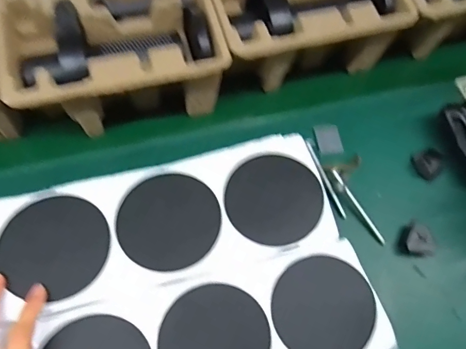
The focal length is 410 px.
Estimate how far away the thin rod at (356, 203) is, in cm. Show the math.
Endpoints: (331, 169), (383, 246)
Actual size ≈ 10.8 cm
Size in pixels = √((383 - 331)² + (246 - 169)²) = 93 px
Depth = focal length × actual size / size in pixels = 410 × 10.8 / 93 = 47.6 cm
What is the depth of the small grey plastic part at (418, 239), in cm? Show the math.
Endpoints: (419, 223), (419, 256)
Actual size ≈ 3.8 cm
Size in pixels = 256 - 223 = 33 px
Depth = focal length × actual size / size in pixels = 410 × 3.8 / 33 = 47.2 cm
